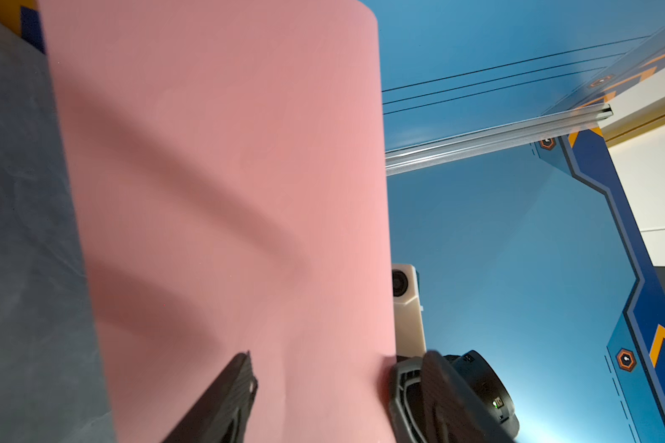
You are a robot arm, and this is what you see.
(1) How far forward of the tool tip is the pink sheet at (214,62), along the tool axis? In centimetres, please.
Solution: 7.4 centimetres in the pointing direction.
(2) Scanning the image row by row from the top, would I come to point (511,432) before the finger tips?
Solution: No.
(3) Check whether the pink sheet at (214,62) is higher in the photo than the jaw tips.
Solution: Yes.
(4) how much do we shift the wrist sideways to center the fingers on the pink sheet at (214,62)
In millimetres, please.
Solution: 54 millimetres left, approximately.
